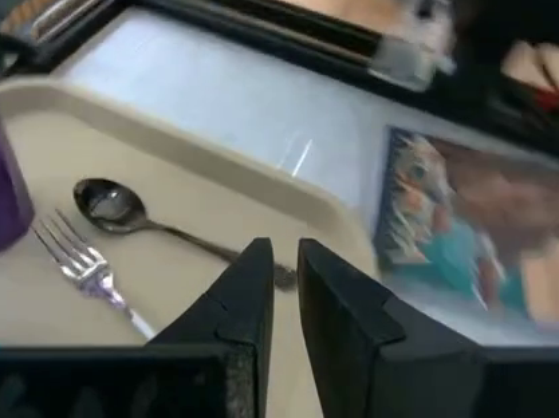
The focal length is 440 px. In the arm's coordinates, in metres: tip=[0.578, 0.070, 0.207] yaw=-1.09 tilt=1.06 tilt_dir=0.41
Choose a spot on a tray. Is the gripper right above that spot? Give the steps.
Tray: at (268, 189)
Where the gripper would land: below the picture
Gap right in the picture ≈ 0.025 m
Gap up in the picture ≈ 0.156 m
Picture right, in the arm's axes = (cos(yaw), sin(yaw)) = (cos(-1.09), sin(-1.09)) = (0.462, -0.887)
Picture up, in the arm's axes = (-sin(yaw), cos(yaw)) = (0.887, 0.462)
Move = gap right × picture right + gap up × picture up = 0.025 × (0.462, -0.887) + 0.156 × (0.887, 0.462) = (0.150, 0.050) m
Goal = tip + move = (0.578, 0.070) + (0.150, 0.050) = (0.728, 0.120) m
Distance to move = √(0.150² + 0.050²) = 0.158 m
Lined up (within 0.02 m)? 0.158 ≥ 0.02, so no
